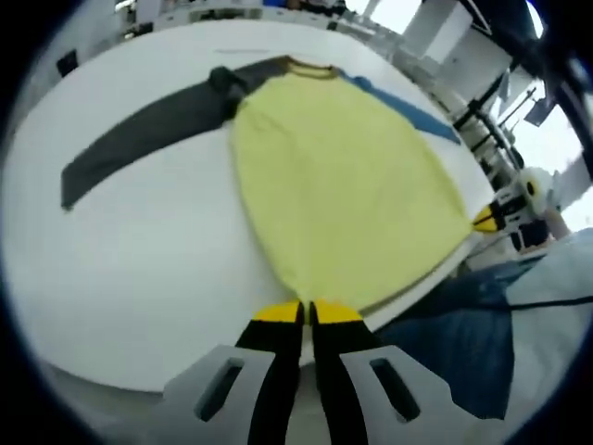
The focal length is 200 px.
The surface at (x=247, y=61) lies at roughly 303 millimetres from the camera.
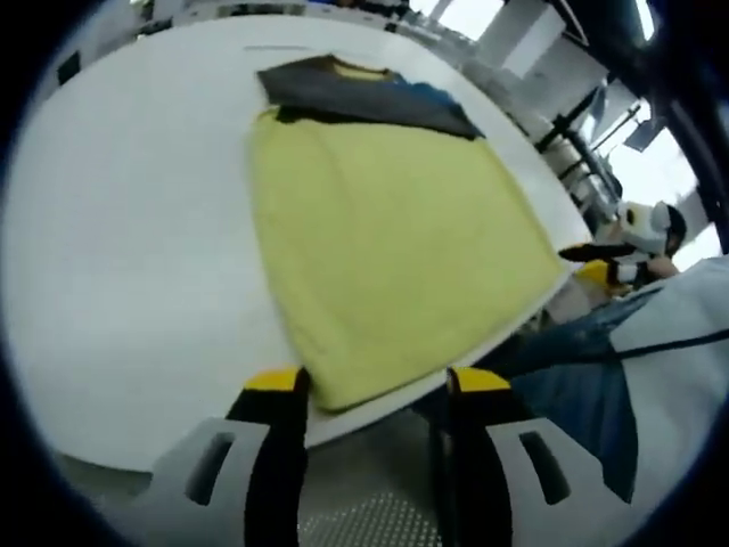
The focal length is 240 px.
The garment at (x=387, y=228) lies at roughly 183 millimetres from the camera.
